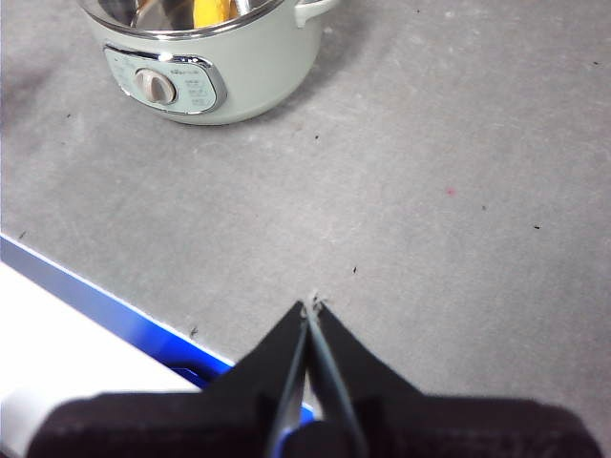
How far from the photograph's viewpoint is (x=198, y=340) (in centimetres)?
39.4

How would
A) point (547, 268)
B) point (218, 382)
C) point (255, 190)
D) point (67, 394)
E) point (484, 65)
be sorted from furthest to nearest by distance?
point (484, 65) > point (255, 190) > point (547, 268) > point (67, 394) > point (218, 382)

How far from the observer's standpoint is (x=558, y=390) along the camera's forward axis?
36.2 centimetres

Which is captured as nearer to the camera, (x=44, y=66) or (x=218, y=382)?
(x=218, y=382)

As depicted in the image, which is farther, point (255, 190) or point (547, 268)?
point (255, 190)

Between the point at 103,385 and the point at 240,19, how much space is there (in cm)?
34.4

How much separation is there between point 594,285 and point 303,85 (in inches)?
14.65

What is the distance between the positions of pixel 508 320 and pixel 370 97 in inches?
11.20

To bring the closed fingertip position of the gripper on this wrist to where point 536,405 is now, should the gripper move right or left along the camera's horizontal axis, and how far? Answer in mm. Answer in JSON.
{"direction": "right", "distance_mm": 30}

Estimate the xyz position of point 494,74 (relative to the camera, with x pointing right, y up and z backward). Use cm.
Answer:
(21.4, 18.1, -51.1)

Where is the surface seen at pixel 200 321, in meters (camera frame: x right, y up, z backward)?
(-0.105, -0.087, -0.402)

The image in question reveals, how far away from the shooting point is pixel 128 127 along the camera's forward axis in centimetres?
50.2

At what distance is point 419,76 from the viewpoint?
516 mm

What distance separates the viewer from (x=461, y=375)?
370mm

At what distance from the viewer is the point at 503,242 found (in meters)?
0.421

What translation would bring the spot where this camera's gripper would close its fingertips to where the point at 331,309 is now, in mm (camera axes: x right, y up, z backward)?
(18, -51, -268)

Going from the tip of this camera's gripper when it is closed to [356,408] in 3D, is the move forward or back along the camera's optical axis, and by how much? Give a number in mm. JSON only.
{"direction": "back", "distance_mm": 63}

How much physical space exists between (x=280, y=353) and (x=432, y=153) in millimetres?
415

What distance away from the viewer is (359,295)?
0.405 metres

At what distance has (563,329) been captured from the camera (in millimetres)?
383

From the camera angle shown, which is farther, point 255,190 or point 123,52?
point 255,190

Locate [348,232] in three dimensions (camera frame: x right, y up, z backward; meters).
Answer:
(0.036, -0.005, -0.434)

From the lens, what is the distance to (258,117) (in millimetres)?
501

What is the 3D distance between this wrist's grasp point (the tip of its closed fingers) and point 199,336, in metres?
0.292

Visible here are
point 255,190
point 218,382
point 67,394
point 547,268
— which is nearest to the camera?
point 218,382

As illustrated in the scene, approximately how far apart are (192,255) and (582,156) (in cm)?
42.0

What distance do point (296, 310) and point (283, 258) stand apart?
306mm
